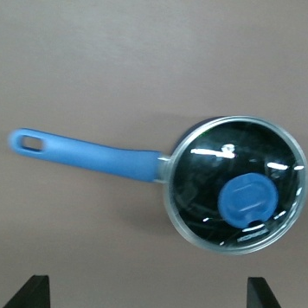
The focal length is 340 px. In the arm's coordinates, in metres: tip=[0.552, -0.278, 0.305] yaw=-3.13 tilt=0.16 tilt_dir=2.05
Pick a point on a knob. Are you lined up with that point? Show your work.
Knob: at (247, 201)
Where the gripper would land: (147, 164)
Error right in the picture ≈ 0.105 m
Error up in the picture ≈ -0.032 m
Picture right, in the arm's axes = (cos(yaw), sin(yaw)) = (cos(-3.13), sin(-3.13)) = (-1.000, -0.012)
Picture up, in the arm's axes = (-sin(yaw), cos(yaw)) = (0.012, -1.000)
Move = error right * picture right + error up * picture up = 0.105 * (-1.000, -0.012) + (-0.032) * (0.012, -1.000) = (-0.105, 0.031) m
Target = tip + move = (0.552, -0.278) + (-0.105, 0.031) = (0.447, -0.247) m
Length of the move = sqrt((-0.105)^2 + 0.031^2) = 0.109 m
Lined up (within 0.02 m)? 0.109 >= 0.02, so no
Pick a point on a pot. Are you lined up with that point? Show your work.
Pot: at (190, 222)
Where the gripper would land: (147, 164)
Error right in the picture ≈ 0.050 m
Error up in the picture ≈ -0.074 m
Picture right, in the arm's axes = (cos(yaw), sin(yaw)) = (cos(-3.13), sin(-3.13)) = (-1.000, -0.012)
Picture up, in the arm's axes = (-sin(yaw), cos(yaw)) = (0.012, -1.000)
Move = error right * picture right + error up * picture up = 0.050 * (-1.000, -0.012) + (-0.074) * (0.012, -1.000) = (-0.051, 0.073) m
Target = tip + move = (0.552, -0.278) + (-0.051, 0.073) = (0.501, -0.205) m
Length of the move = sqrt((-0.051)^2 + 0.073^2) = 0.089 m
Lined up (within 0.02 m)? 0.089 >= 0.02, so no
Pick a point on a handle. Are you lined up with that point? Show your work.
Handle: at (86, 155)
Where the gripper would land: (147, 164)
Error right in the picture ≈ -0.067 m
Error up in the picture ≈ 0.016 m
Picture right, in the arm's axes = (cos(yaw), sin(yaw)) = (cos(-3.13), sin(-3.13)) = (-1.000, -0.012)
Picture up, in the arm's axes = (-sin(yaw), cos(yaw)) = (0.012, -1.000)
Move = error right * picture right + error up * picture up = -0.067 * (-1.000, -0.012) + 0.016 * (0.012, -1.000) = (0.067, -0.015) m
Target = tip + move = (0.552, -0.278) + (0.067, -0.015) = (0.619, -0.293) m
Length of the move = sqrt(0.067^2 + (-0.015)^2) = 0.069 m
Lined up (within 0.02 m)? 0.069 >= 0.02, so no
